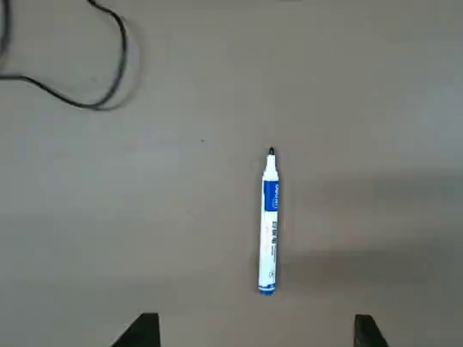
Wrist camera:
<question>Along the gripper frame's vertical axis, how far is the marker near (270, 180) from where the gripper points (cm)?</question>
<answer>up: 5.9</answer>
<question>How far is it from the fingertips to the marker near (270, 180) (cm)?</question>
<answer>16.8</answer>
